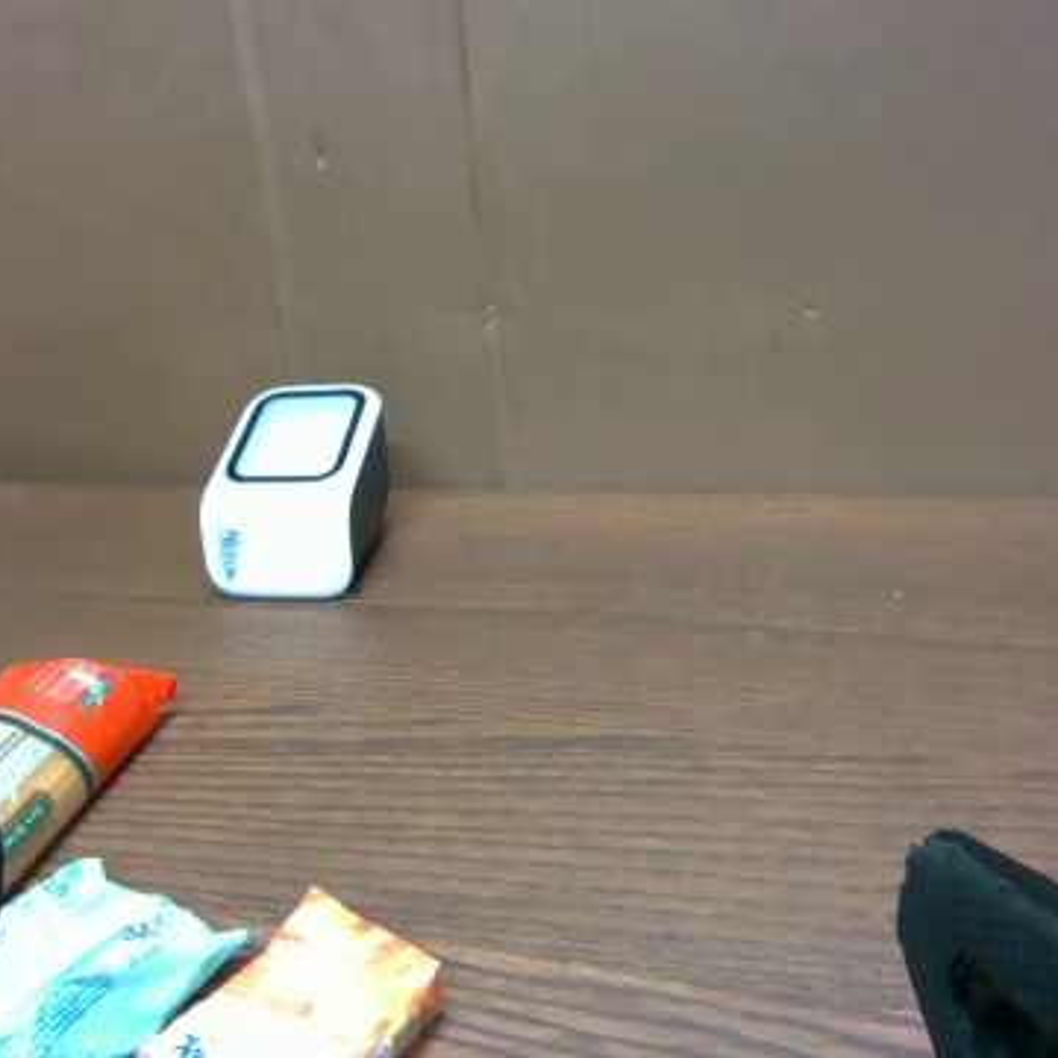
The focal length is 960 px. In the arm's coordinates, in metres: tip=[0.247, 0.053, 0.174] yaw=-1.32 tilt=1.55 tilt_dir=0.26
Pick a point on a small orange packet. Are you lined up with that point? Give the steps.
Small orange packet: pixel (330, 997)
Going straight down, the gripper lands: below the picture
Error right in the picture ≈ -0.051 m
Error up in the picture ≈ 0.114 m
Picture right, in the arm's axes = (cos(yaw), sin(yaw)) = (cos(-1.32), sin(-1.32)) = (0.248, -0.969)
Picture up, in the arm's axes = (-sin(yaw), cos(yaw)) = (0.969, 0.248)
Move = error right × picture right + error up × picture up = -0.051 × (0.248, -0.969) + 0.114 × (0.969, 0.248) = (0.098, 0.078) m
Target = tip + move = (0.247, 0.053) + (0.098, 0.078) = (0.345, 0.131) m
Distance to move = √(0.098² + 0.078²) = 0.125 m
Lined up (within 0.02 m)? 0.125 ≥ 0.02, so no
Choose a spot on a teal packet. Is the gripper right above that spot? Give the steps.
Teal packet: pixel (101, 956)
Going straight down, the gripper lands: below the picture
Error right in the picture ≈ -0.125 m
Error up in the picture ≈ 0.133 m
Picture right, in the arm's axes = (cos(yaw), sin(yaw)) = (cos(-1.32), sin(-1.32)) = (0.248, -0.969)
Picture up, in the arm's axes = (-sin(yaw), cos(yaw)) = (0.969, 0.248)
Move = error right × picture right + error up × picture up = -0.125 × (0.248, -0.969) + 0.133 × (0.969, 0.248) = (0.098, 0.154) m
Target = tip + move = (0.247, 0.053) + (0.098, 0.154) = (0.345, 0.207) m
Distance to move = √(0.098² + 0.154²) = 0.183 m
Lined up (within 0.02 m)? 0.183 ≥ 0.02, so no
